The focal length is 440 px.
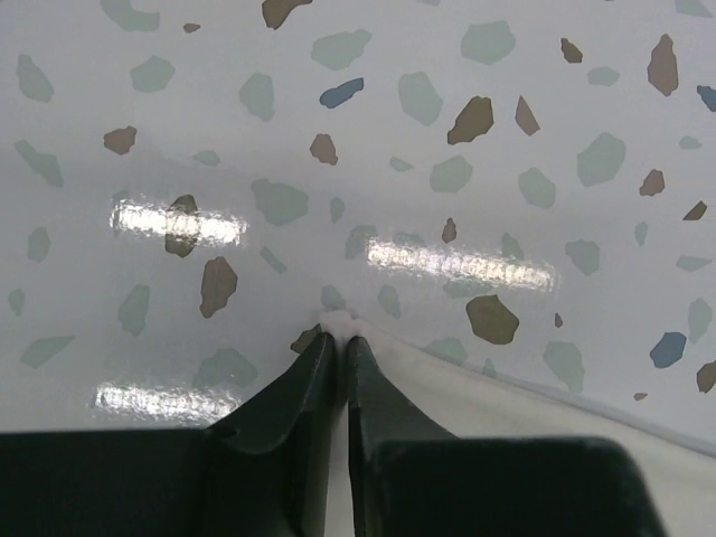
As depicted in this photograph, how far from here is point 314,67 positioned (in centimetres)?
14.6

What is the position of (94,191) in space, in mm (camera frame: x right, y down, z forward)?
(-89, -26, 143)

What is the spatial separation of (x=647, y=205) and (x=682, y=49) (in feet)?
0.187

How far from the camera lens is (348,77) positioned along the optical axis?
0.147 metres

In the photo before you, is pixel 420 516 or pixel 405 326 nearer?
pixel 420 516

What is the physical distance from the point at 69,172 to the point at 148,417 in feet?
0.282

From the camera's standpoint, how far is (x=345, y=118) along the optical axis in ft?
0.485

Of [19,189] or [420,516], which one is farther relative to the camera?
[19,189]

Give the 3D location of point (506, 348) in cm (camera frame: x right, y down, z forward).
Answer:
(5.1, 2.8, 15.8)

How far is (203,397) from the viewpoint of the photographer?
0.150m

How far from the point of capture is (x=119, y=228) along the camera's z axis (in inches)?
5.67

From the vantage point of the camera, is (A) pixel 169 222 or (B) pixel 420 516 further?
(A) pixel 169 222

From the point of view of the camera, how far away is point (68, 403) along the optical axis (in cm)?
14.7

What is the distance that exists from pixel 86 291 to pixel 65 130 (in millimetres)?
53

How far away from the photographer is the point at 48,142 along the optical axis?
0.460 ft

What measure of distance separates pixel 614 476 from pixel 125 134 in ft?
0.522

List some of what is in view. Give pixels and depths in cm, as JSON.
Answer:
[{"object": "white cloth", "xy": [537, 420], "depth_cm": 15.9}]

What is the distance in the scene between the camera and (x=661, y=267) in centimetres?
16.1
